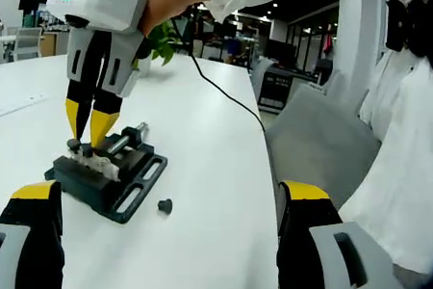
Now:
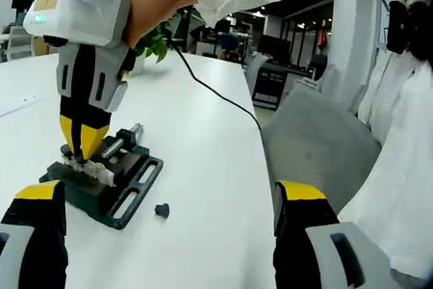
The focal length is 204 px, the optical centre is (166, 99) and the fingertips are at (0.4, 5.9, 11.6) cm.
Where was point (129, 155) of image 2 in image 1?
[134, 152]
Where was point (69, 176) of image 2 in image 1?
[74, 170]
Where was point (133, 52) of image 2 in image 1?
[147, 41]
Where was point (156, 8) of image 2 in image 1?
[171, 0]
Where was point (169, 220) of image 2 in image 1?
[172, 216]
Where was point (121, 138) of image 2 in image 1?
[127, 135]
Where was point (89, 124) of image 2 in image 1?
[100, 109]
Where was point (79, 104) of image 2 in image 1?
[90, 89]
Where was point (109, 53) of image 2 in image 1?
[124, 40]
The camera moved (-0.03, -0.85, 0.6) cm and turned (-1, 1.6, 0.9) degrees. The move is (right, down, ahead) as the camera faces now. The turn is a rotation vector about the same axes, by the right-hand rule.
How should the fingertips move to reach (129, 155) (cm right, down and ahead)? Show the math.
Match in image 1: (134, 152)
Lens distortion: small
With the camera's turn undone = (134, 152) rotated by (1, -1.6, -0.9) degrees = (129, 149)
Parallax in y = 149 - 155 = -6 px, too small to triangulate
Depth: about 29.5 cm
Right of the camera: about -5.5 cm
Down from the camera: about 8.5 cm
From the fingertips = (right, down, depth) - fingertips = (-5.5, 8.5, 29.5) - (0.4, 5.9, 11.6) = (-5.9, 2.6, 17.9) cm
Between the fingers? no
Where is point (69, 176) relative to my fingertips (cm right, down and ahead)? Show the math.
Match in image 1: (74, 170)
Lens distortion: too large to triangulate
Depth: about 20.4 cm
Right of the camera: about -11.1 cm
Down from the camera: about 8.9 cm
From the fingertips = (right, down, depth) - fingertips = (-11.1, 8.9, 20.4) - (0.4, 5.9, 11.6) = (-11.5, 3.0, 8.8) cm
Between the fingers? no
